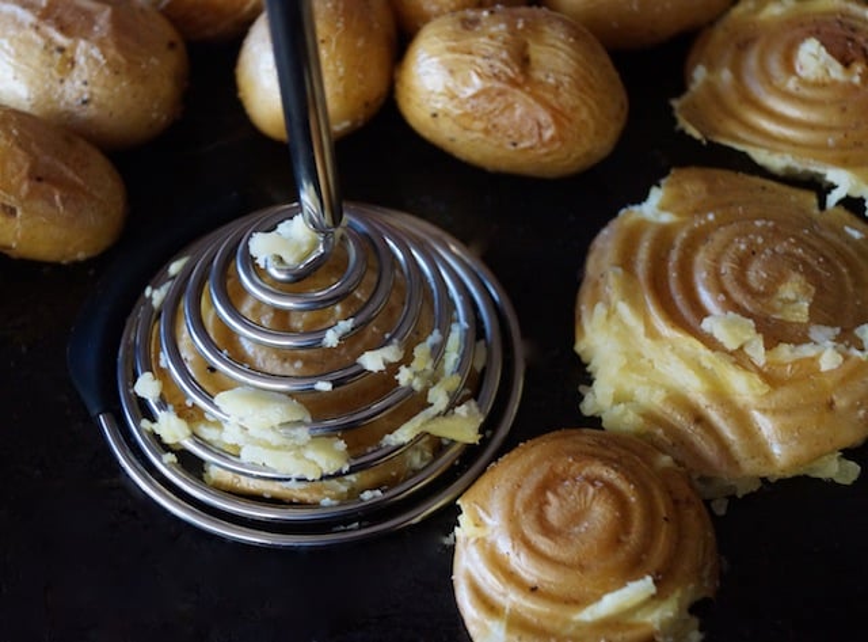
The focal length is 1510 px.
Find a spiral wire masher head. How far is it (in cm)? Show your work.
Location: (327, 517)
Edge pixels: (107, 428), (514, 330)
Apparent size = √((514 − 107)² + (428 − 330)²) = 419 px
True size ≈ 8.6 cm
Depth = focal length × true size / apparent size = 1510 × 8.6 / 419 = 31.0 cm
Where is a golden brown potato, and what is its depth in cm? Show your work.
Location: (511, 91)
Edge pixels: (398, 67), (625, 116)
Apparent size = √((625 − 398)² + (116 − 67)²) = 232 px
True size ≈ 5.1 cm
Depth = focal length × true size / apparent size = 1510 × 5.1 / 232 = 33.2 cm
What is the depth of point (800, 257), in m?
0.318
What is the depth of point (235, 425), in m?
0.298
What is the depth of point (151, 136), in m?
0.352
